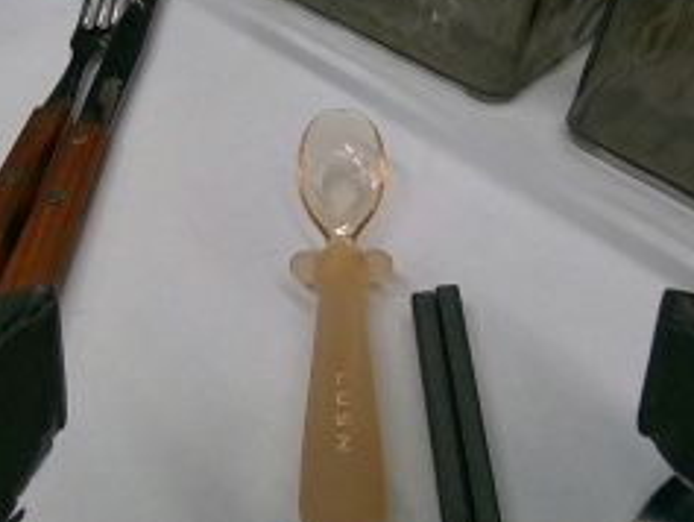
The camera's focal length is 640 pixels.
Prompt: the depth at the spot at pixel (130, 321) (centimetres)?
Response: Roughly 16.9 centimetres from the viewpoint.

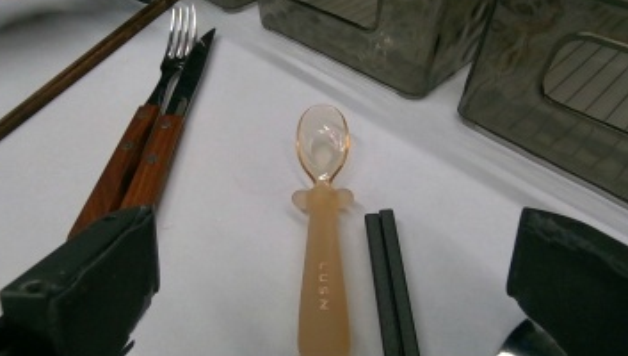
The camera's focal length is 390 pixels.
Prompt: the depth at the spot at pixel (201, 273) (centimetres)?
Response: Roughly 15.9 centimetres from the viewpoint.

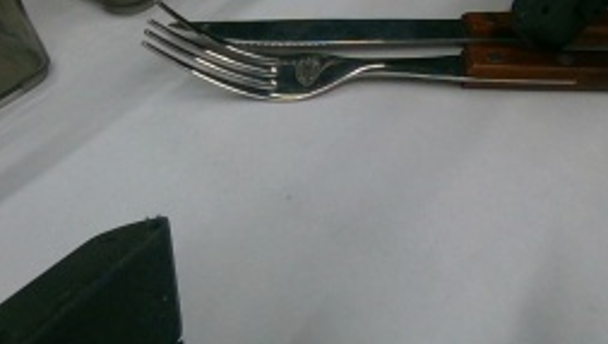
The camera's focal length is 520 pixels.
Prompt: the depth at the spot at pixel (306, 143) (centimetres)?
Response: Roughly 16.9 centimetres from the viewpoint.

